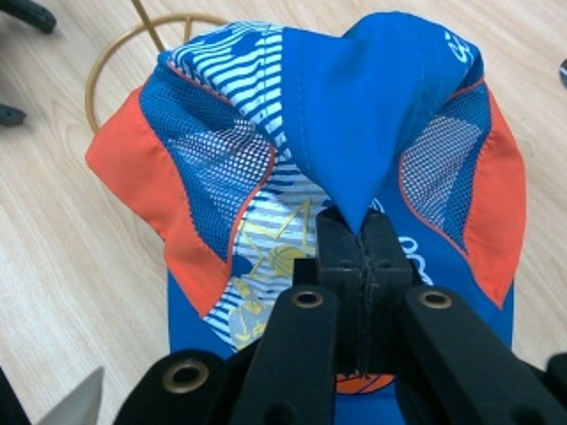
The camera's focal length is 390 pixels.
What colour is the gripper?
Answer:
Black
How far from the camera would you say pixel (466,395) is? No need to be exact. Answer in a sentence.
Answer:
The estimated depth of pixel (466,395) from the camera is 47 mm.
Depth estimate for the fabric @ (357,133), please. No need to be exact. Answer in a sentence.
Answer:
The distance between the camera and the fabric @ (357,133) comes out to 113 mm.
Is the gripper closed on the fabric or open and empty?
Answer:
The gripper is closed, pinching the fabric between its jaws.
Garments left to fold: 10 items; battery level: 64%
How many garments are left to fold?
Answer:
There are 10 items left to fold.
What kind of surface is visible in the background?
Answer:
A light wood-look surface
